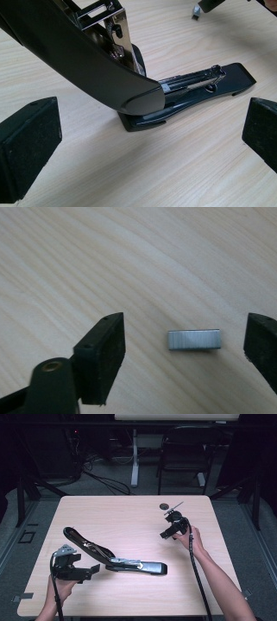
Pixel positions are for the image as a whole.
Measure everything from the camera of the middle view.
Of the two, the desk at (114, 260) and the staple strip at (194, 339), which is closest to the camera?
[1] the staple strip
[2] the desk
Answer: 1
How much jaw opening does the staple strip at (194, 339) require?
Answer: 13 mm
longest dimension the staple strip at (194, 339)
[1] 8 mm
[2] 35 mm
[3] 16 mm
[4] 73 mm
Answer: 2
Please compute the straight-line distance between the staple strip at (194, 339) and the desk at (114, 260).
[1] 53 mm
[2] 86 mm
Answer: 2
